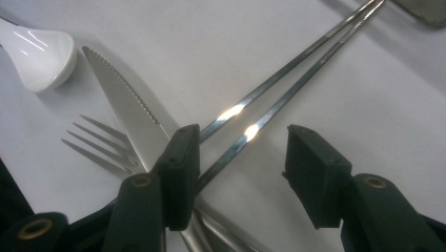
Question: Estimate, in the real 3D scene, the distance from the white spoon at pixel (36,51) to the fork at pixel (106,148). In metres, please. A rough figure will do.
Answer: 0.08 m

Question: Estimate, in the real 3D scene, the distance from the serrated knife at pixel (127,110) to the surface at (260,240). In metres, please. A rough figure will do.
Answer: 0.10 m

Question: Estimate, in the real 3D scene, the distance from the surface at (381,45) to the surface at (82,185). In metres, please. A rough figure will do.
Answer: 0.20 m

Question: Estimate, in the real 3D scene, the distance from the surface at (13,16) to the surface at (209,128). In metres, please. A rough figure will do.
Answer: 0.17 m

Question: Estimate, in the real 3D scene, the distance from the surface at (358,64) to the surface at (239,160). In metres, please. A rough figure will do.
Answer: 0.09 m

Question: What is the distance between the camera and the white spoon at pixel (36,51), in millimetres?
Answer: 150 mm

